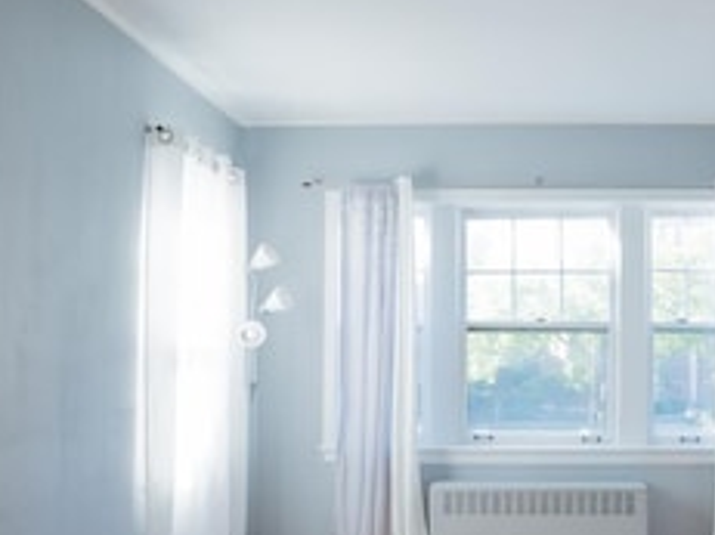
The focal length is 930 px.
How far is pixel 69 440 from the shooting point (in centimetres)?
345

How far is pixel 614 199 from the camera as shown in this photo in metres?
5.21

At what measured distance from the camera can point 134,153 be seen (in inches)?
161

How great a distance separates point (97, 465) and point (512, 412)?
2.51m

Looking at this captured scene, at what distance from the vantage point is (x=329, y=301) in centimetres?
531

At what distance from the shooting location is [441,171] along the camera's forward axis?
5353 mm

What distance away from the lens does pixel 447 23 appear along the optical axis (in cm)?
374

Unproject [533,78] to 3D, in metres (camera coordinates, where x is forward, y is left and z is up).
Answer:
(4.43, -0.86, 0.90)

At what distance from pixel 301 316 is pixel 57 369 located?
2160 millimetres

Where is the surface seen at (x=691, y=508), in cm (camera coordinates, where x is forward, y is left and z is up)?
(493, -188, -136)

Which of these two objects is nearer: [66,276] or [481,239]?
[66,276]

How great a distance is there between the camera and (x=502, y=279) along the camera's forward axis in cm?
540

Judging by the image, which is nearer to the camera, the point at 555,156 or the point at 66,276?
the point at 66,276

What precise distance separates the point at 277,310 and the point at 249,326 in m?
0.49

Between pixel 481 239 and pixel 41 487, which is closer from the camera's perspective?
pixel 41 487

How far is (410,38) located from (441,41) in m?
0.13

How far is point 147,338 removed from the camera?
4013 mm

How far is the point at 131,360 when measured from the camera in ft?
12.9

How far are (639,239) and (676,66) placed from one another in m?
1.32

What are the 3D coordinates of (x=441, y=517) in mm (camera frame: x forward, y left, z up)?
(4995, -472, -1379)

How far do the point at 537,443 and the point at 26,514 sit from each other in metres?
2.94
